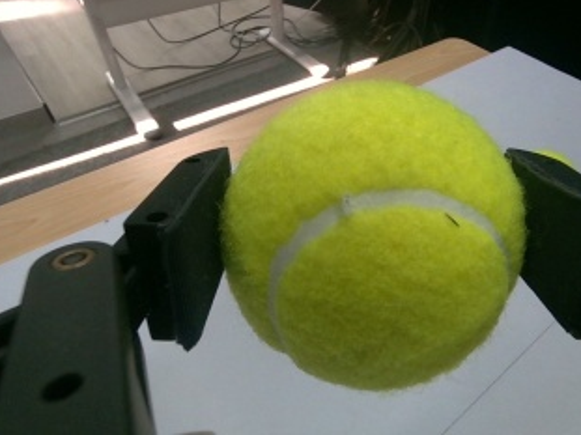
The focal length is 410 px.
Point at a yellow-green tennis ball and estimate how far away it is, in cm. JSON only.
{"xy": [374, 211], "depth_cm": 7.3}
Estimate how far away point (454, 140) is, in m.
0.083
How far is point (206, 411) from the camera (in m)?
0.252
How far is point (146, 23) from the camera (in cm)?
213.1
